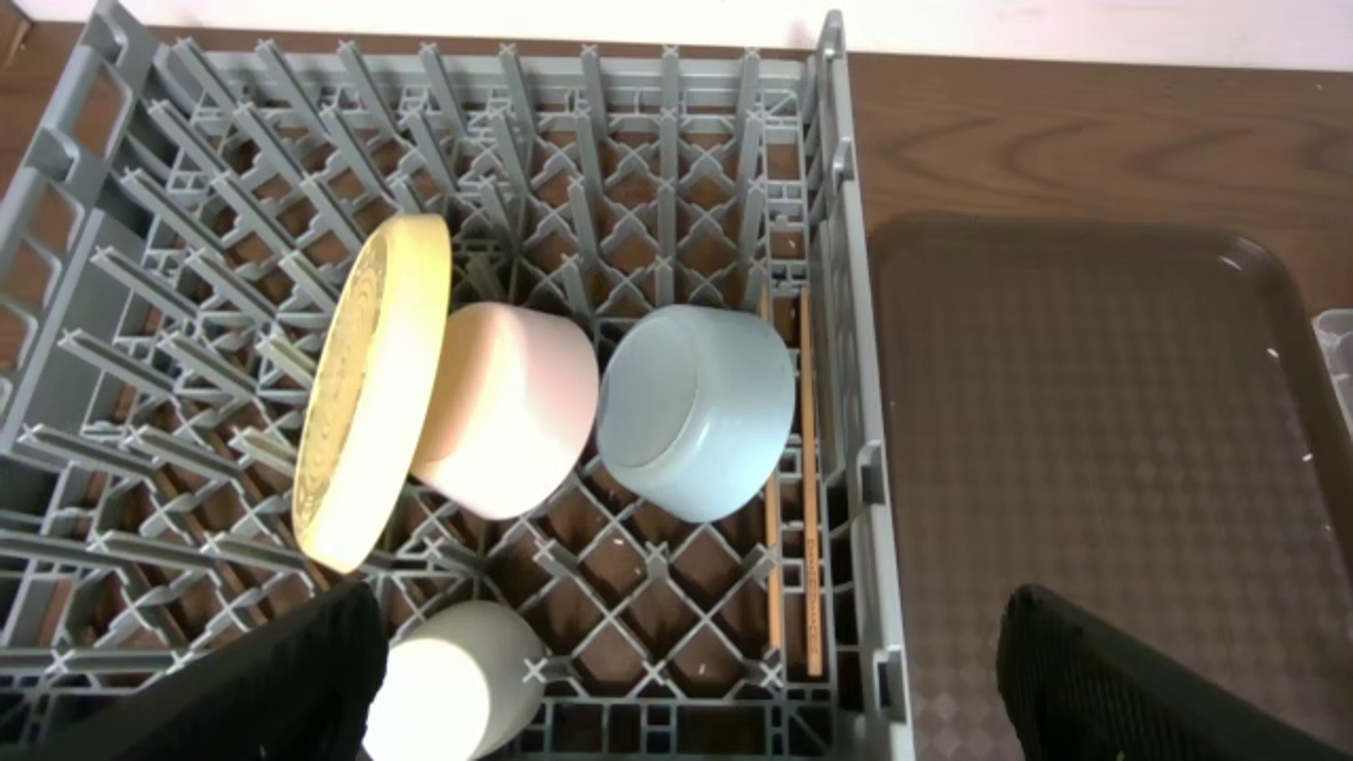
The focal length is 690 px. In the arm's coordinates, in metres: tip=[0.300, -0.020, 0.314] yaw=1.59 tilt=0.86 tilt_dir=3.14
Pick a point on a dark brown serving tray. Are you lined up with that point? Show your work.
Dark brown serving tray: pixel (1121, 457)
Where the gripper would land, going straight down: (664, 662)
Offset right in the image ≈ 0.290 m
Offset up in the image ≈ 0.123 m
Image right, in the arm's axes = (cos(yaw), sin(yaw)) = (cos(1.59), sin(1.59)) = (-0.019, 1.000)
Image up, in the arm's axes = (-sin(yaw), cos(yaw)) = (-1.000, -0.019)
Move = offset right × image right + offset up × image up = 0.290 × (-0.019, 1.000) + 0.123 × (-1.000, -0.019) = (-0.129, 0.288) m
New position = tip + move = (0.300, -0.020) + (-0.129, 0.288) = (0.171, 0.268) m
Length of the move = √((-0.129)² + 0.288²) = 0.316 m
Lined up (within 0.02 m)? 0.316 ≥ 0.02, so no
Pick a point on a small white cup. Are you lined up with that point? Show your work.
Small white cup: pixel (698, 383)
Where the gripper would land, going straight down: (664, 662)
Offset right in the image ≈ 0.013 m
Offset up in the image ≈ 0.122 m
Image right, in the arm's axes = (cos(yaw), sin(yaw)) = (cos(1.59), sin(1.59)) = (-0.019, 1.000)
Image up, in the arm's axes = (-sin(yaw), cos(yaw)) = (-1.000, -0.019)
Move = offset right × image right + offset up × image up = 0.013 × (-0.019, 1.000) + 0.122 × (-1.000, -0.019) = (-0.122, 0.011) m
New position = tip + move = (0.300, -0.020) + (-0.122, 0.011) = (0.178, -0.009) m
Length of the move = √((-0.122)² + 0.011²) = 0.122 m
Lined up (within 0.02 m)? 0.122 ≥ 0.02, so no
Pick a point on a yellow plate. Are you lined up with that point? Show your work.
Yellow plate: pixel (383, 345)
Where the gripper would land, going straight down: (664, 662)
Offset right in the image ≈ -0.117 m
Offset up in the image ≈ 0.115 m
Image right, in the arm's axes = (cos(yaw), sin(yaw)) = (cos(1.59), sin(1.59)) = (-0.019, 1.000)
Image up, in the arm's axes = (-sin(yaw), cos(yaw)) = (-1.000, -0.019)
Move = offset right × image right + offset up × image up = -0.117 × (-0.019, 1.000) + 0.115 × (-1.000, -0.019) = (-0.113, -0.119) m
New position = tip + move = (0.300, -0.020) + (-0.113, -0.119) = (0.187, -0.139) m
Length of the move = √((-0.113)² + (-0.119)²) = 0.164 m
Lined up (within 0.02 m)? 0.164 ≥ 0.02, so no
